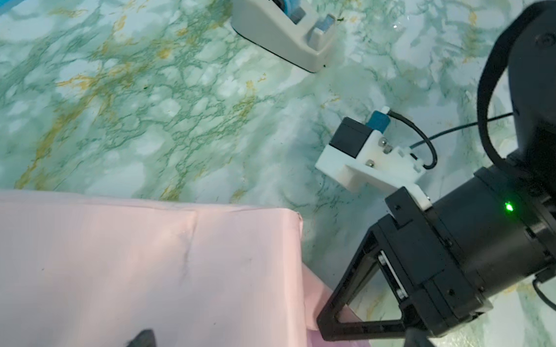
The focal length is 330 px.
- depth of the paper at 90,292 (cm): 18
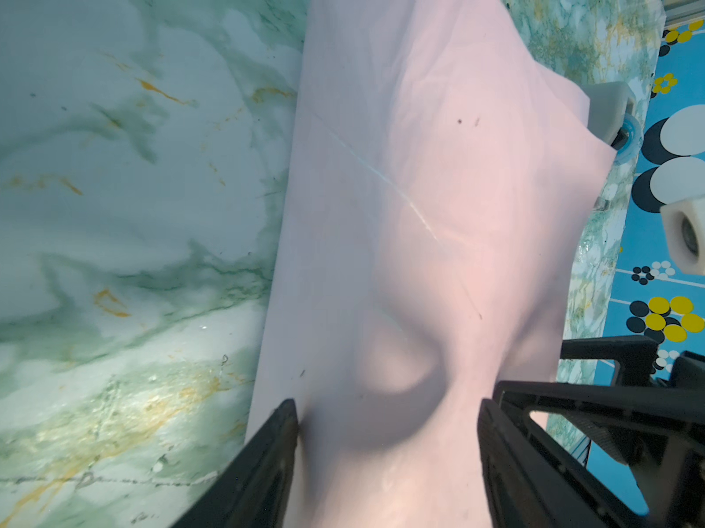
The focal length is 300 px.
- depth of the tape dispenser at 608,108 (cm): 24
